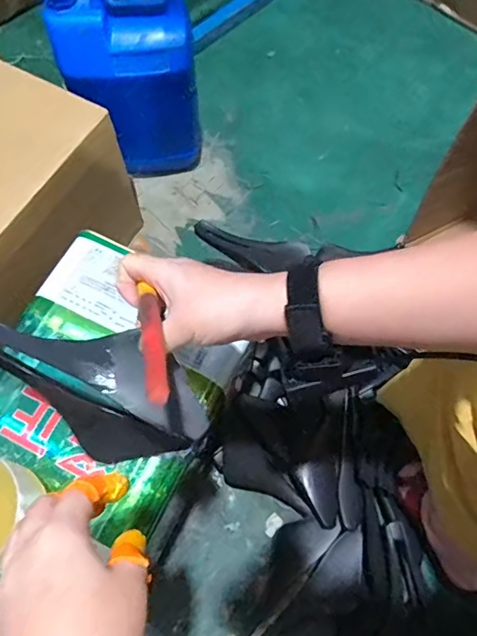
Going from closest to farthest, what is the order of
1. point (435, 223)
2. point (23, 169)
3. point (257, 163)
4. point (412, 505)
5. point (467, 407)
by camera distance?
point (467, 407)
point (23, 169)
point (412, 505)
point (435, 223)
point (257, 163)

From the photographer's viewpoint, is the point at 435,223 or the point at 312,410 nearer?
the point at 312,410

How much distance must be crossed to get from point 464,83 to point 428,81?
0.070m

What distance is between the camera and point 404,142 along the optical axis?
0.916 m

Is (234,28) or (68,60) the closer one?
(68,60)

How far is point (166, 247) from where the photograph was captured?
79.1 centimetres

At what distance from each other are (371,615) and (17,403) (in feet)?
1.617

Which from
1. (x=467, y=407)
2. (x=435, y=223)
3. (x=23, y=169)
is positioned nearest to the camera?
(x=467, y=407)

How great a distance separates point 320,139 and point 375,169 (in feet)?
0.378

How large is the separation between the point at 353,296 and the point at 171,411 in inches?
6.46

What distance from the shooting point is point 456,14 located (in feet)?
3.370

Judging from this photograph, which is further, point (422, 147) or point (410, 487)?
point (422, 147)

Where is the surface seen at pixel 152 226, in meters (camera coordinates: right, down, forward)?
(-0.145, -0.153, 0.813)

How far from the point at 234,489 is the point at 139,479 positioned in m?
0.249

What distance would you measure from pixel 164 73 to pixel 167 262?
0.446 metres

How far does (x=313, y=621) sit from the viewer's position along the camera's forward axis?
0.602 meters

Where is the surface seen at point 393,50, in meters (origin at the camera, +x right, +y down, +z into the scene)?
(0.319, -0.552, 1.016)

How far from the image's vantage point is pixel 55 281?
51.7 cm

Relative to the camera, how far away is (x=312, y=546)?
0.624 m

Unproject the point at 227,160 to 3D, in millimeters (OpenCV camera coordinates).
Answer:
(-21, -284, 879)

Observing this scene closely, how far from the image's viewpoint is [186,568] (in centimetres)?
62.5

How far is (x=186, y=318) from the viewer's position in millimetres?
331

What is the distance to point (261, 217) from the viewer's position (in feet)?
2.680
